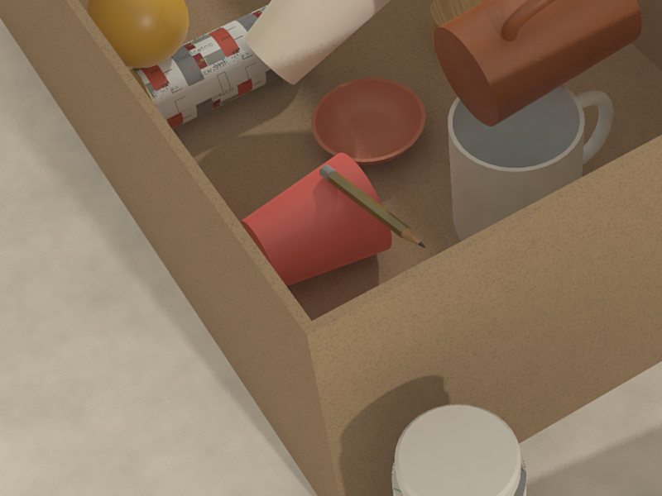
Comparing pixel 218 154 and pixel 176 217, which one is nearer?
pixel 176 217

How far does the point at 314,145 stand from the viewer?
1091 mm

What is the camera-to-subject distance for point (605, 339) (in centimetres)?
88.7

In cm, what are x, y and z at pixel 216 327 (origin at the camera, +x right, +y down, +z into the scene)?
(-7.5, 5.2, 96.2)

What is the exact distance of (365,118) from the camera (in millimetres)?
1098

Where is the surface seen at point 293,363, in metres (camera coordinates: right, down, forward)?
(-0.020, 0.061, 0.784)

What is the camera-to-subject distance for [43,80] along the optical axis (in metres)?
1.159

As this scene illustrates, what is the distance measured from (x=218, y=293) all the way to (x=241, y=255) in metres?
0.124

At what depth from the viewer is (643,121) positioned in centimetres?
107.4

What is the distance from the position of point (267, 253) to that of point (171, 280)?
0.331ft

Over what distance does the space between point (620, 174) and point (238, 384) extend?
319 millimetres

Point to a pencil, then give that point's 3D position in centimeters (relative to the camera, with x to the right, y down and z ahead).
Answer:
[369,204], at (2.4, -2.8, 93.7)

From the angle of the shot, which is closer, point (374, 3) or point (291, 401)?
point (291, 401)

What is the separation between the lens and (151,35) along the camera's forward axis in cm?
104.0

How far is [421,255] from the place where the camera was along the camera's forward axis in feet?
3.339

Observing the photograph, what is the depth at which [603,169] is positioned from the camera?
30.16 inches

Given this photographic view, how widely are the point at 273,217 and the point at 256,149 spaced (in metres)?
0.139

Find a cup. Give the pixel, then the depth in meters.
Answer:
[318,225], 0.964 meters

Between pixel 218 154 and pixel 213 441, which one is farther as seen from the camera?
pixel 218 154
